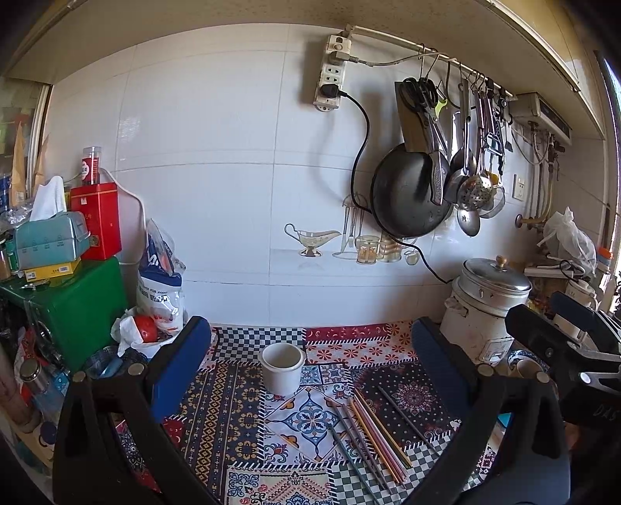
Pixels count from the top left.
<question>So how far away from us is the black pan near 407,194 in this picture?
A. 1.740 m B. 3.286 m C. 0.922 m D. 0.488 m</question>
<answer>D.</answer>
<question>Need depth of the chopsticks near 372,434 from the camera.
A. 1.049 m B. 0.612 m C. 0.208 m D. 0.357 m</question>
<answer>D.</answer>
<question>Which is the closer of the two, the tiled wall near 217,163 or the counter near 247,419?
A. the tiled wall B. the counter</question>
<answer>B.</answer>
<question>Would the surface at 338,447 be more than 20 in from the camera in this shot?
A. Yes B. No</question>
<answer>B.</answer>
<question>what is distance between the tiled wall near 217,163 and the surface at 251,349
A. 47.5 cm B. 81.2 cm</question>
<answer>A.</answer>
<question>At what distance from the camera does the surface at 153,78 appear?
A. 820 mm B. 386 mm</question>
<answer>B.</answer>
